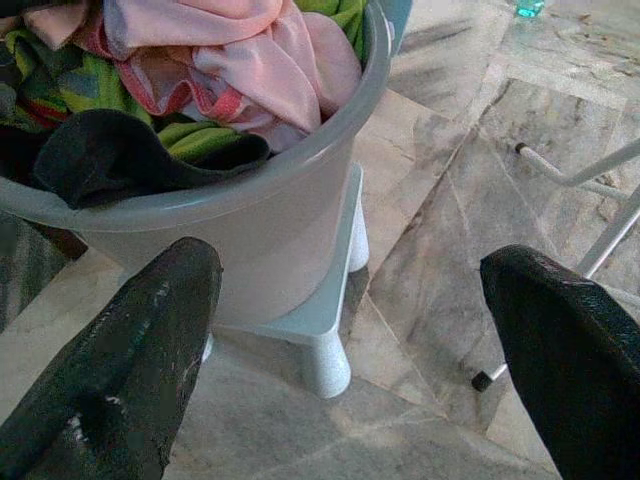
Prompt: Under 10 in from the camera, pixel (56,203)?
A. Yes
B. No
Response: A

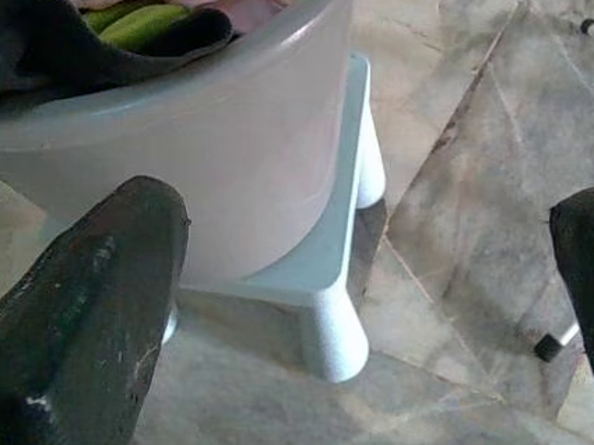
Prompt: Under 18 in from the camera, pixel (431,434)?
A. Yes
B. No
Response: B

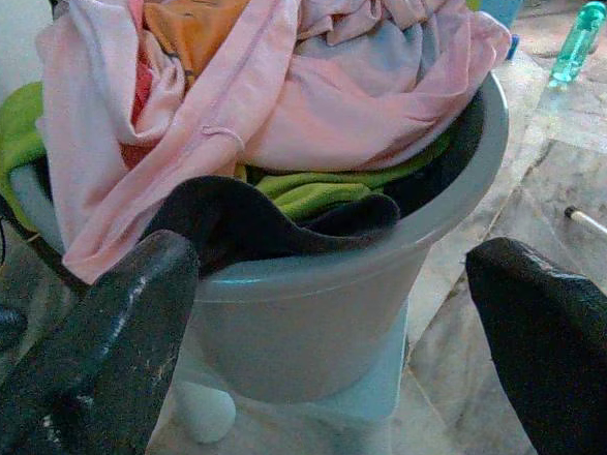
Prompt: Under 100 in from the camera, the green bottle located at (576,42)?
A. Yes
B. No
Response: A

